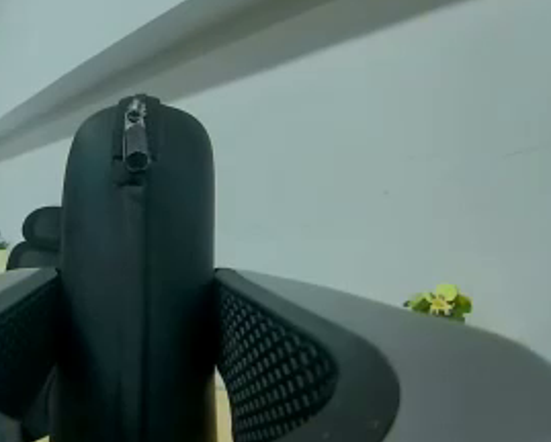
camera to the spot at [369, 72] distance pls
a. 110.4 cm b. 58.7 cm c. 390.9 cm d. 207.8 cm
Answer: b
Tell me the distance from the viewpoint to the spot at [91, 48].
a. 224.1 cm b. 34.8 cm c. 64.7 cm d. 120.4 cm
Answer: c
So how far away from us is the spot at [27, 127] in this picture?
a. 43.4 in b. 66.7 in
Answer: a
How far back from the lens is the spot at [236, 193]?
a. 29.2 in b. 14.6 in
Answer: a
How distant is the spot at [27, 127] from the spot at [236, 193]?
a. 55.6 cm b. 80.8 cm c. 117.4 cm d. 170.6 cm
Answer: c
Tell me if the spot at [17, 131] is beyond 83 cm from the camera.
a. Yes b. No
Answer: a
